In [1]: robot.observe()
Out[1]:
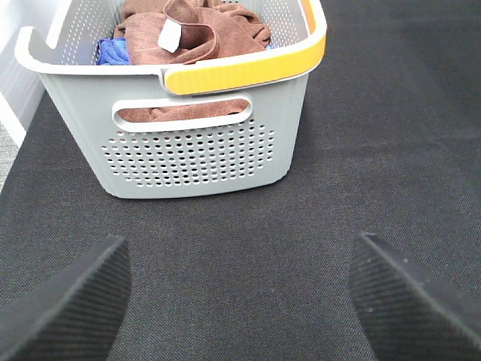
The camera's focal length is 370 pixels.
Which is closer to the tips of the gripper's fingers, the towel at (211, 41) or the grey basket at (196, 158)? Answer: grey basket
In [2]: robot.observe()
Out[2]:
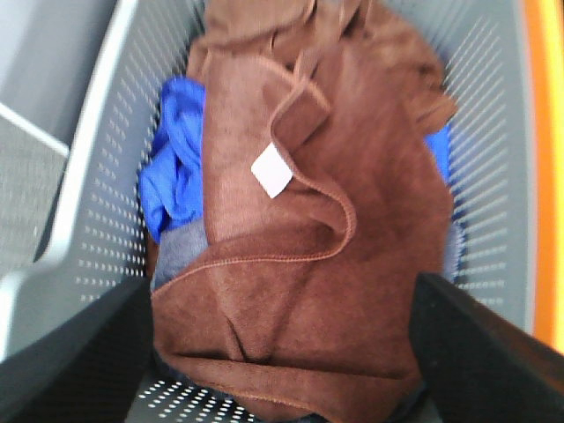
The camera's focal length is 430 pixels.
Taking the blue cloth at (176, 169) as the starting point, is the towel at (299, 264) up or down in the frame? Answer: down
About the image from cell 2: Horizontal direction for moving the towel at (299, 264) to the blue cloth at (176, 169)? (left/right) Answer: left
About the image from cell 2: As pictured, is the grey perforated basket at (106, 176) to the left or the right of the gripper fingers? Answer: left
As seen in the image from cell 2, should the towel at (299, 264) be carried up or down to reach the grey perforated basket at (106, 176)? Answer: up
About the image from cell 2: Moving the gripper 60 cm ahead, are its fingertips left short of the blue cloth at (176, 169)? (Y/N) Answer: N
